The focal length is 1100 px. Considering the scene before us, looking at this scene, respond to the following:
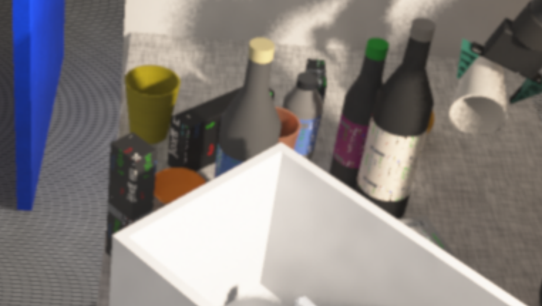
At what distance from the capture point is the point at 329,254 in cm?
129.9

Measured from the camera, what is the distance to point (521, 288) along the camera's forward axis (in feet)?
4.861

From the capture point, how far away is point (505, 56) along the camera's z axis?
1.527 m

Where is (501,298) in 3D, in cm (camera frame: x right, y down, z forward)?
(23.5, 14.8, 113.9)

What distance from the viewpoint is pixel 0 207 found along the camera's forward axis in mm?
2433

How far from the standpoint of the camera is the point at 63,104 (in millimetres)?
2766

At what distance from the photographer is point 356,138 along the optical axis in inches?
60.80

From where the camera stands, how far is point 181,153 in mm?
1551

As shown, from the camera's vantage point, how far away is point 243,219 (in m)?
1.303

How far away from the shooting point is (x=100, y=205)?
248.1cm

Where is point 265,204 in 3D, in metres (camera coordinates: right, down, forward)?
(-0.007, 0.062, 1.323)
